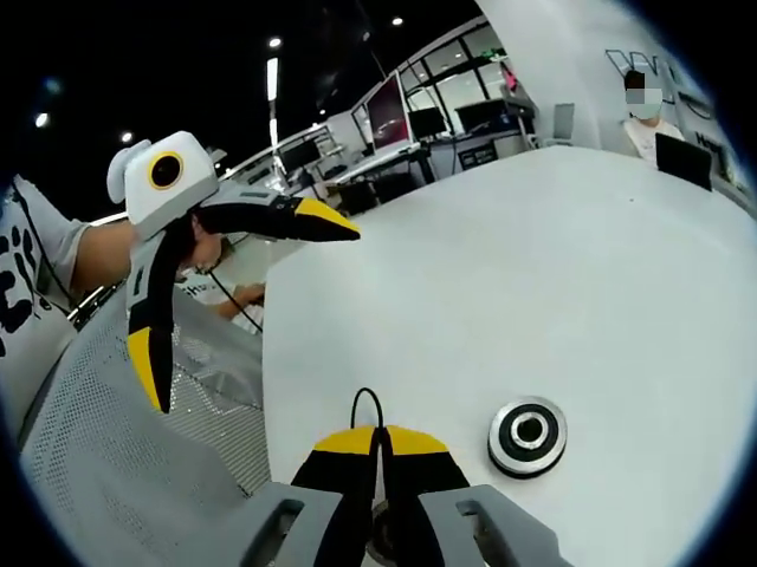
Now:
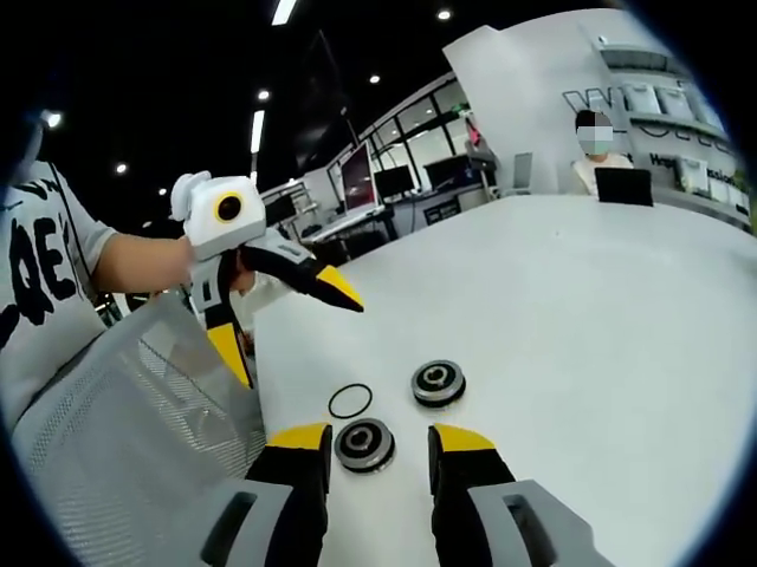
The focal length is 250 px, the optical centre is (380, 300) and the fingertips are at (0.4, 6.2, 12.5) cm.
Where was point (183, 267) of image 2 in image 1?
[132, 251]
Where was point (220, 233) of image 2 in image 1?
[161, 203]
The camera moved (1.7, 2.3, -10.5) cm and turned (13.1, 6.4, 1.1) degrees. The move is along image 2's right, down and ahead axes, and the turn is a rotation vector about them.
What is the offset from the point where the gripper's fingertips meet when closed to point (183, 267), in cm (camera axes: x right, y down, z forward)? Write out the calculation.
In image 1: (132, 251)
Lens distortion: too large to triangulate
Depth: about 19.4 cm
Right of the camera: about -19.9 cm
Down from the camera: about -3.3 cm
Offset = (right, down, depth) - fingertips = (-19.9, -3.3, 19.4) - (0.4, 6.2, 12.5) = (-20.3, -9.5, 6.9) cm
Is that point where the fingertips would close? no
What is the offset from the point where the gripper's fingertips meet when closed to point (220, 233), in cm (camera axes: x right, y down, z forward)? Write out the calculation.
In image 1: (161, 203)
Lens distortion: too large to triangulate
Depth: about 17.6 cm
Right of the camera: about -13.7 cm
Down from the camera: about -5.7 cm
Offset = (right, down, depth) - fingertips = (-13.7, -5.7, 17.6) - (0.4, 6.2, 12.5) = (-14.1, -11.9, 5.1) cm
Is that point where the fingertips would close? no
